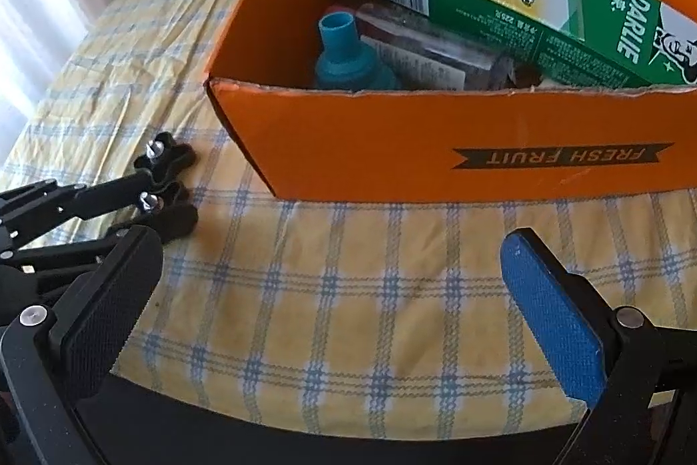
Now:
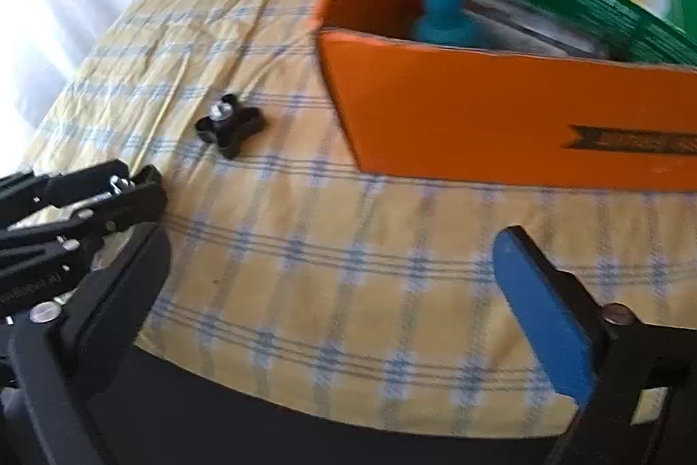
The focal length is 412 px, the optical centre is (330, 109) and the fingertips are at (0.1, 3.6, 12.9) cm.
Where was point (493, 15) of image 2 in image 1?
[395, 42]
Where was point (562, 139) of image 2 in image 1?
[451, 161]
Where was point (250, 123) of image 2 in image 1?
[181, 159]
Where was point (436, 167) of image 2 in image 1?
[342, 192]
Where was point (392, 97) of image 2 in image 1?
[283, 135]
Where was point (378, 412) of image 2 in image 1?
[301, 418]
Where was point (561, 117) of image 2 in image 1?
[442, 142]
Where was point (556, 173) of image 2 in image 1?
[461, 189]
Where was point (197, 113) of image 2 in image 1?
[136, 151]
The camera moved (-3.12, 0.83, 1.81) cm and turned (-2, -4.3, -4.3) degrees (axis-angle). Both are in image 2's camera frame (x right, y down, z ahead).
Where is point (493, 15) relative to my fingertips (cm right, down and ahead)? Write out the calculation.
Same point in image 1: (395, 42)
Lens distortion: too large to triangulate
Depth ≈ 20.9 cm
Right of the camera ≈ 8.9 cm
Down from the camera ≈ -5.2 cm
Offset = (right, down, depth) - fingertips = (8.9, -5.2, 20.9) - (0.1, 3.6, 12.9) = (8.8, -8.8, 8.0) cm
Between the fingers? no
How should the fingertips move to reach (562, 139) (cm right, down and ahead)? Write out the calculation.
Same point in image 1: (451, 161)
Lens distortion: too large to triangulate
Depth ≈ 14.4 cm
Right of the camera ≈ 9.1 cm
Down from the camera ≈ 1.2 cm
Offset = (right, down, depth) - fingertips = (9.1, 1.2, 14.4) - (0.1, 3.6, 12.9) = (9.0, -2.4, 1.5) cm
Between the fingers? no
